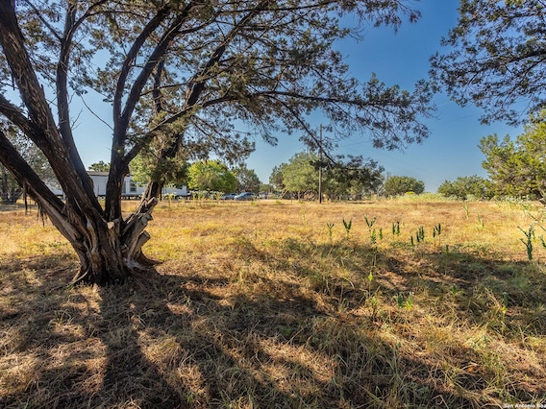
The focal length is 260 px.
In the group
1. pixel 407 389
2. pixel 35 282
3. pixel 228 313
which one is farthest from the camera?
pixel 35 282

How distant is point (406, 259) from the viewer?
13.2ft

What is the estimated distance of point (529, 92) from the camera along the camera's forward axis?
4.29 metres

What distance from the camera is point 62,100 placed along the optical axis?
10.2ft

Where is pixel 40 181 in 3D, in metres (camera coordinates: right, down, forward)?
(-2.49, -0.24, 2.82)

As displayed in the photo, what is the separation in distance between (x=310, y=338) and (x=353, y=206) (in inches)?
635

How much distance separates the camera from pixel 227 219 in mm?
9448

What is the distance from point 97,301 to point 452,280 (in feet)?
13.5

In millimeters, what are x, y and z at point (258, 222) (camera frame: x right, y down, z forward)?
(-488, 598, 8618)

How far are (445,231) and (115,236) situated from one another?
6839 millimetres

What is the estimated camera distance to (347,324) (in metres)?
2.21

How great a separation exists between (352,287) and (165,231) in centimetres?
533

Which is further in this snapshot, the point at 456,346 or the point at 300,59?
the point at 300,59

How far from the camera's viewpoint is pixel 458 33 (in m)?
4.14

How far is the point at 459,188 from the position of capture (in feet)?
162

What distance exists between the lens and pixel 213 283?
324 cm

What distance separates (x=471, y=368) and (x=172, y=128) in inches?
138

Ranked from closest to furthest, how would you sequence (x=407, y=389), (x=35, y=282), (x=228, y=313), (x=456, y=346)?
(x=407, y=389), (x=456, y=346), (x=228, y=313), (x=35, y=282)

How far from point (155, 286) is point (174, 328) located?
3.42 feet

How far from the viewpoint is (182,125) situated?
3111mm

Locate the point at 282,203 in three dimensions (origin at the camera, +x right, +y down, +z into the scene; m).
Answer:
(0.89, -0.13, 24.09)

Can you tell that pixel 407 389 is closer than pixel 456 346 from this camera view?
Yes

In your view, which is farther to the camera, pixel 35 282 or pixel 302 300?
pixel 35 282
